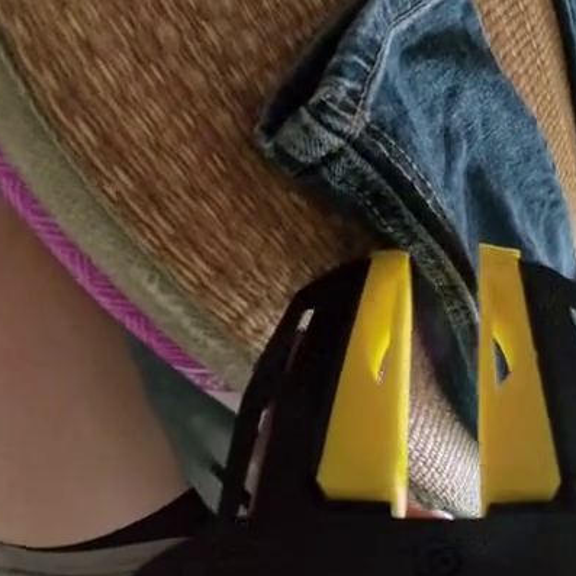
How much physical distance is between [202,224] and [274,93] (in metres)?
0.06

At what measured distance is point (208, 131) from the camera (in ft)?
0.52

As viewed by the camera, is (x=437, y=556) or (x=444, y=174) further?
(x=444, y=174)

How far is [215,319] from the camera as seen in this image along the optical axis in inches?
6.86

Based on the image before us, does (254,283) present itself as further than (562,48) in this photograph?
No

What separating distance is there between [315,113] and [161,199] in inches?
2.53

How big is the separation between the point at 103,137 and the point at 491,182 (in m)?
0.25

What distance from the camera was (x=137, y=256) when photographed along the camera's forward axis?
157 mm

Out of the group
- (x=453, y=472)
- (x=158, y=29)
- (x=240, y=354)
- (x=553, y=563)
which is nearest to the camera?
(x=553, y=563)

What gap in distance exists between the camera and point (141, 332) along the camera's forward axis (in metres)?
0.19

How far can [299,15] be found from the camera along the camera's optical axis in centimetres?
16.8

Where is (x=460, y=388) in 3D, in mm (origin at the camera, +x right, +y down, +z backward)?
(120, 75, -274)

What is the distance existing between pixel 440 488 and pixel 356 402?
0.26 meters

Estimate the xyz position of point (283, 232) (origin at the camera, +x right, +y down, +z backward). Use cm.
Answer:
(-0.2, -2.4, -18.3)

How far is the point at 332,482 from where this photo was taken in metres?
0.07

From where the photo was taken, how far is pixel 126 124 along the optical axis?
13.9 centimetres

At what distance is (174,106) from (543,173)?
28.7 cm

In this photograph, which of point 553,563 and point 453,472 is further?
point 453,472

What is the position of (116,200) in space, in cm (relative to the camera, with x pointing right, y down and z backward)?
(-6.3, -2.8, -14.4)

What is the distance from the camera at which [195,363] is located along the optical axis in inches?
7.80

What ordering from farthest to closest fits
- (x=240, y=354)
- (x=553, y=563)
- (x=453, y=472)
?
1. (x=453, y=472)
2. (x=240, y=354)
3. (x=553, y=563)

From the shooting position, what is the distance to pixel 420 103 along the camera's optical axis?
210 millimetres

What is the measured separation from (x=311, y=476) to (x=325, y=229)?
0.457 feet
